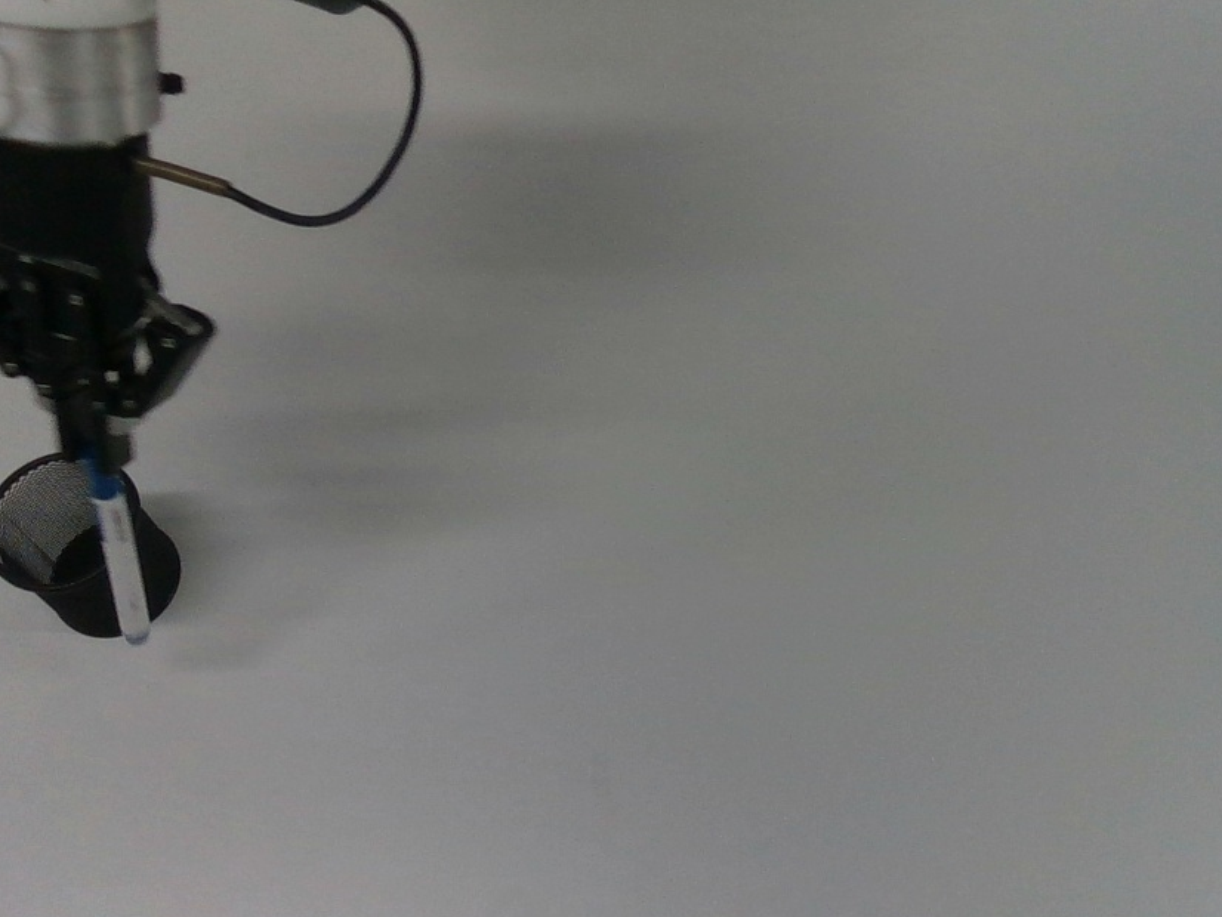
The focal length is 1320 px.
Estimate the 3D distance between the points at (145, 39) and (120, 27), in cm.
1.6
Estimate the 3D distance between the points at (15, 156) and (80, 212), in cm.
3.3
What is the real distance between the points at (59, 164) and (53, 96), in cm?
3.3
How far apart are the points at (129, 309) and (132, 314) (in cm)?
0.3
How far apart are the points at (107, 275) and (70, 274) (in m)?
0.021
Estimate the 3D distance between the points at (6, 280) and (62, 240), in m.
0.067
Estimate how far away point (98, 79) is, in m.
0.541
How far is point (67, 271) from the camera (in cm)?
60.5
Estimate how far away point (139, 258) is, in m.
0.604
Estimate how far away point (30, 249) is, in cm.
57.4
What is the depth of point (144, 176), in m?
0.592
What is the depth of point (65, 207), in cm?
56.7
